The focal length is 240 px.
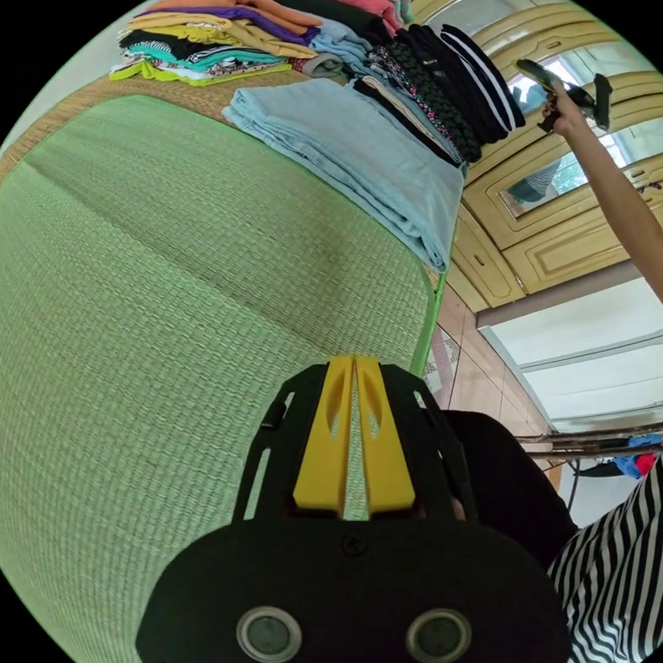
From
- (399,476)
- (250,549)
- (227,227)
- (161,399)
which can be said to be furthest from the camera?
(227,227)

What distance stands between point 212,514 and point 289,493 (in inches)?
7.67

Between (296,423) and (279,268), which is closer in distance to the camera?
(296,423)

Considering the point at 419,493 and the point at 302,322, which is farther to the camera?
the point at 302,322

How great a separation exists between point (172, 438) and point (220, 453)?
4.9 cm

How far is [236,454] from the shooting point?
199 millimetres

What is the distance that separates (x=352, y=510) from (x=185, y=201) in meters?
0.431

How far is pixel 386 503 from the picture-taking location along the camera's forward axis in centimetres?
5.5

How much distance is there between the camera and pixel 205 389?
20.8 centimetres

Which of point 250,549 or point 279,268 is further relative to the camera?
point 279,268

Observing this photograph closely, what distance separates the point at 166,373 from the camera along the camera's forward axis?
7.72 inches

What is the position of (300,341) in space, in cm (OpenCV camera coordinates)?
(-3.4, 1.1, 26.4)

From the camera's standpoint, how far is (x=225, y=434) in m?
0.202

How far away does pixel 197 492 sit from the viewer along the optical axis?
0.171m

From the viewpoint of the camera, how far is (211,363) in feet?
0.715

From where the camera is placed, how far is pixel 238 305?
0.247 metres

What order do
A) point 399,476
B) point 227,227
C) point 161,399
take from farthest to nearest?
point 227,227, point 161,399, point 399,476

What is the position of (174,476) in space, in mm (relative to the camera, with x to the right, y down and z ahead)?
(-152, 127, 168)

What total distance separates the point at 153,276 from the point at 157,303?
0.033 metres

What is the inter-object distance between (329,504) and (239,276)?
0.253m

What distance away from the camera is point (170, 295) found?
219 millimetres

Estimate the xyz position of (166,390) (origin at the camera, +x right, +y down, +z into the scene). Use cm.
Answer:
(-15.9, 5.0, 19.1)

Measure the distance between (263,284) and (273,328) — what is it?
2.16 inches
